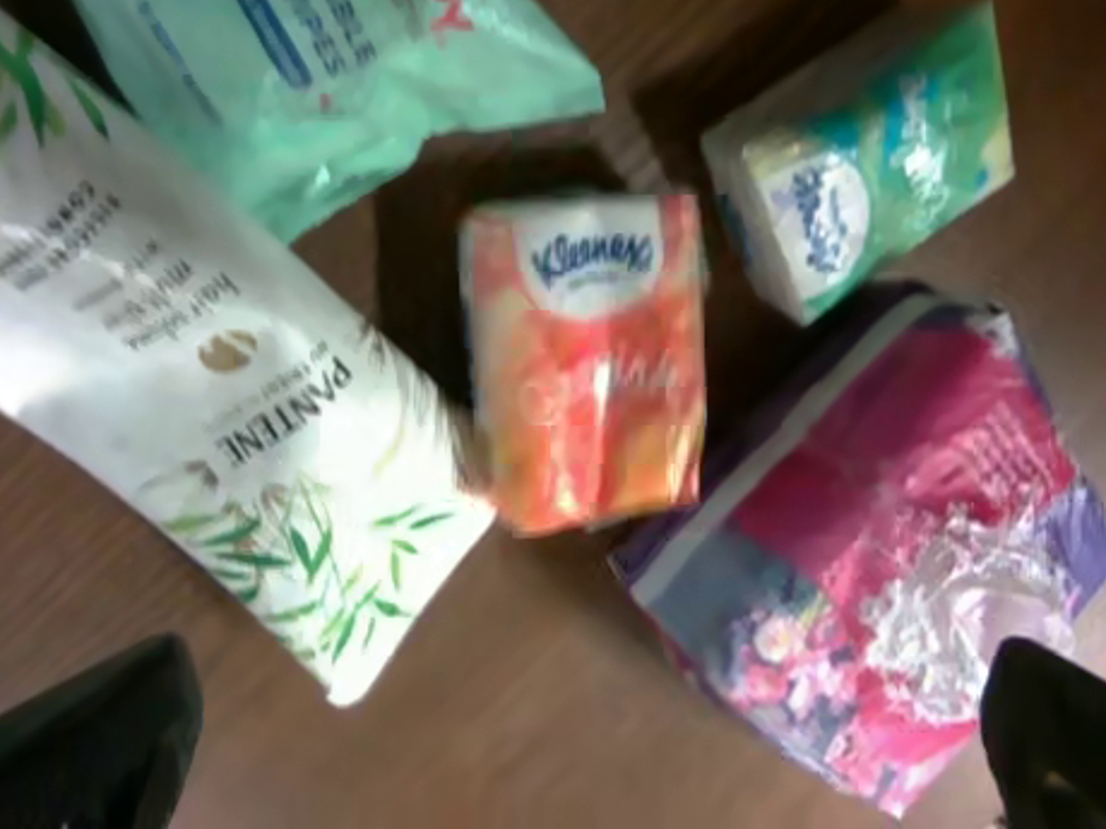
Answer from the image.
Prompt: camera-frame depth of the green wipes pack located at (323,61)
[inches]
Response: 5.2

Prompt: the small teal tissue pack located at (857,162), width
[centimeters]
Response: 7.6

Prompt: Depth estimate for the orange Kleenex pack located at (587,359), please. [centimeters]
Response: 17.6

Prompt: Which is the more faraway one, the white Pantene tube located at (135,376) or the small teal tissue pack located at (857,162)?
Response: small teal tissue pack

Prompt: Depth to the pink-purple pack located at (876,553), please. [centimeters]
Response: 19.6

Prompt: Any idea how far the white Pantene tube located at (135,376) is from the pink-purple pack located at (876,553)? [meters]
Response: 0.171

